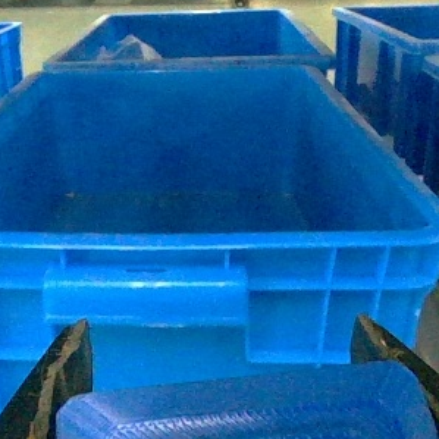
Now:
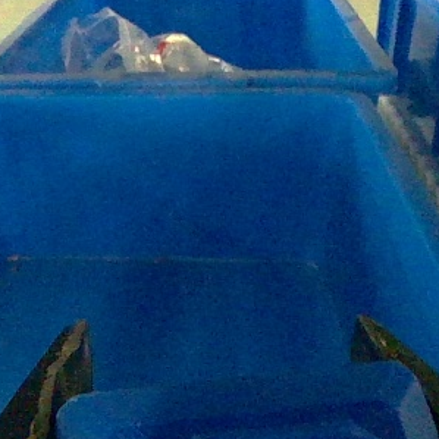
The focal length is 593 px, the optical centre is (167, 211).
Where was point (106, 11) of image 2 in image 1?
[130, 37]
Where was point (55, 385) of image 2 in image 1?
on the gripper
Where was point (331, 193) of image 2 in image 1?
[294, 134]
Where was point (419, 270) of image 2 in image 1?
[338, 131]
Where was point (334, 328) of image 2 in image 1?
[300, 223]
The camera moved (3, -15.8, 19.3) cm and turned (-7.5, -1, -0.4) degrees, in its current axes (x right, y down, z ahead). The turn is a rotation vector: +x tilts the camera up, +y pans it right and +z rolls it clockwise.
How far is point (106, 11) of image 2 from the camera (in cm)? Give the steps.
Match in image 1: (130, 37)
Lens distortion: small
With the camera's turn undone = (130, 37) rotated by (7.5, 1, 0.4) degrees = (140, -51)
Disparity in y = -51 - 11 = -62 px
Pixels from centre = -51 - 211 = -262 px
Depth = (focal length * move down - pixels from centre * move ahead) / disparity = (593 * (-15.8) - (-262) * 19.3) / (-62) = (-9369.4 - (-5056.6)) / (-62) = -4312.8 / (-62) = 69.6 cm
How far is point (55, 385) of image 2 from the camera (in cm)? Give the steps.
Match in image 1: it moves with the camera, so can't triangulate
Depth by eye: about 8.0 cm
